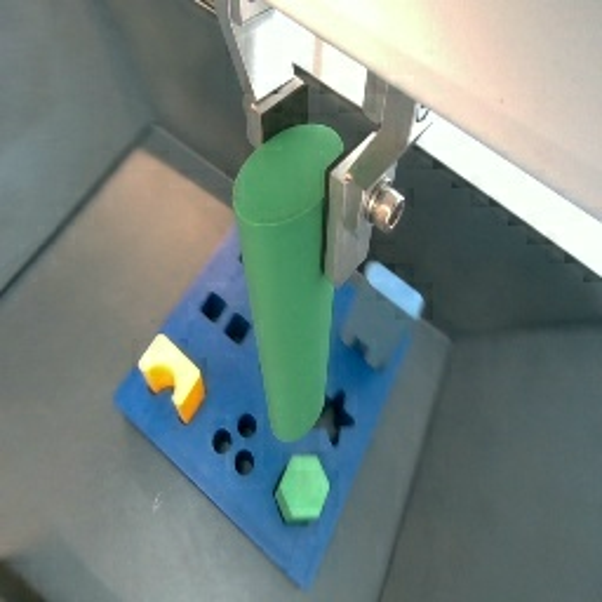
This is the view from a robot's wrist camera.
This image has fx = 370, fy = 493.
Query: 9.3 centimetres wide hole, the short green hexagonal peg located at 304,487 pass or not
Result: yes
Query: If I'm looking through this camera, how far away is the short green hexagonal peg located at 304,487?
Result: ~302 millimetres
